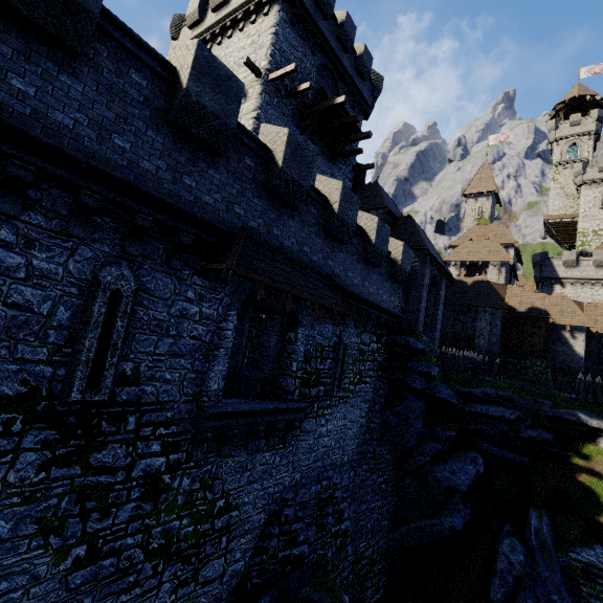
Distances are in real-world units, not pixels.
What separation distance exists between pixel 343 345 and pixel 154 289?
27.4 ft

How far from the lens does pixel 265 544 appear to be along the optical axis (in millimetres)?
10751

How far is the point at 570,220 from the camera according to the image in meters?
49.8

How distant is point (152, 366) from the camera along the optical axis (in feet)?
24.7

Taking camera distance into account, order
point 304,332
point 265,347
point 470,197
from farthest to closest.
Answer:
1. point 470,197
2. point 304,332
3. point 265,347

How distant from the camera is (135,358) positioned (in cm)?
723

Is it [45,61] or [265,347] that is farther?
[265,347]

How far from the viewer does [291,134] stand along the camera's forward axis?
9315 mm

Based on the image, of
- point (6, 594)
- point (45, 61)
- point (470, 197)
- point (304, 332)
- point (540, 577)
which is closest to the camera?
point (45, 61)

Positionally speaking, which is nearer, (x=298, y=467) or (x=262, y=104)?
(x=298, y=467)

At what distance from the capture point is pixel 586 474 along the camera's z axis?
19.9 m

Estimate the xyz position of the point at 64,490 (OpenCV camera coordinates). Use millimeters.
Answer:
(-4409, 3520, 6347)

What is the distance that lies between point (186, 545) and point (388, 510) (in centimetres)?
1202

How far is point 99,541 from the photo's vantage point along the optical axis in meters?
6.90

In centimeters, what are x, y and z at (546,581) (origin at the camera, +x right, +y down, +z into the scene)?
(1038, 1183, 1402)

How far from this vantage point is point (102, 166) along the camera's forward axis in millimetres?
6072

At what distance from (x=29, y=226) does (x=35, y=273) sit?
0.79 meters

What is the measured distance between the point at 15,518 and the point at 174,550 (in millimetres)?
3853

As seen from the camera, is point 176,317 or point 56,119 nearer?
point 56,119

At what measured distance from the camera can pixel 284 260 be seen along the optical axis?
32.5ft

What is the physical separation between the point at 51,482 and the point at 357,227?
12.0 m

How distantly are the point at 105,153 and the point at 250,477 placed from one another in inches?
363

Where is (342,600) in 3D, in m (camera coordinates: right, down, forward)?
(1.31, 9.38, 10.55)
